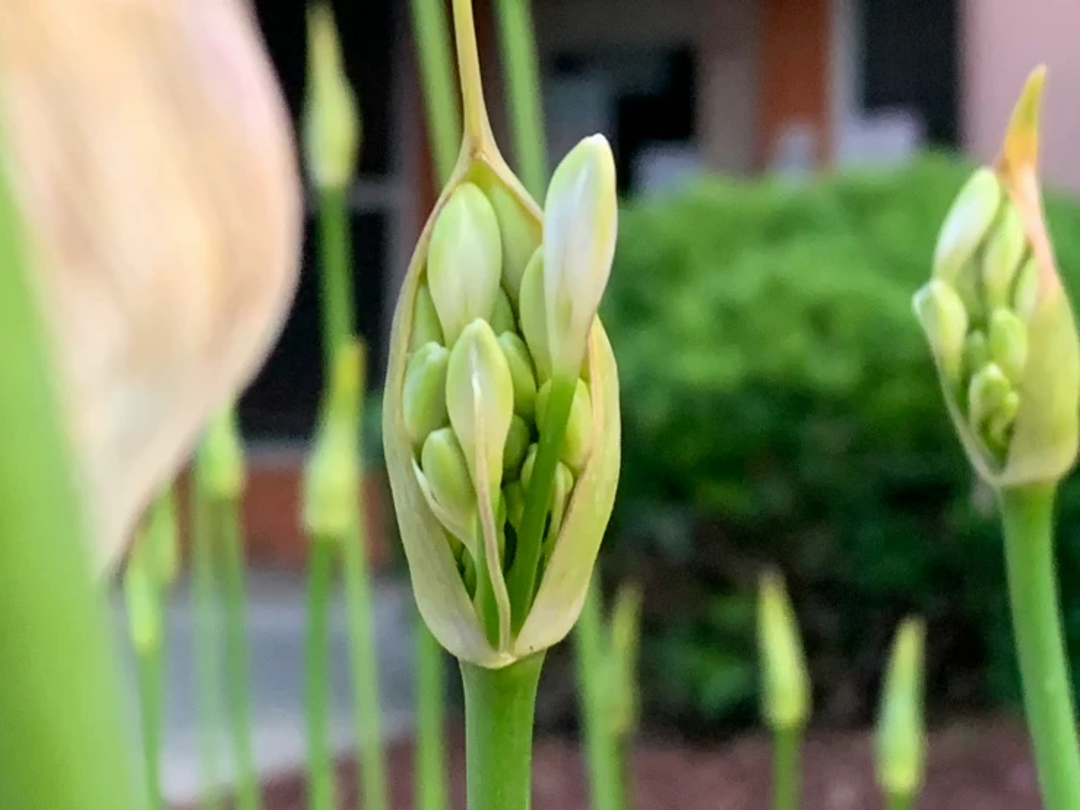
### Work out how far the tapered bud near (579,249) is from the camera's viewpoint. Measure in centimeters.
It's about 19.0 cm away.

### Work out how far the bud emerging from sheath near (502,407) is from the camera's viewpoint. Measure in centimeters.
It's about 19.0 cm away.

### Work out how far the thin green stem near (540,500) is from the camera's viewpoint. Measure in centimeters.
It's about 18.9 cm away.

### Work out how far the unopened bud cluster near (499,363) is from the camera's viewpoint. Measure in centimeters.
It's about 19.0 cm away.

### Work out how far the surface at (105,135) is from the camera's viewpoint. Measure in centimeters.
It's about 18.0 cm away.

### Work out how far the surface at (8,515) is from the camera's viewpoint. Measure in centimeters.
It's about 12.7 cm away.

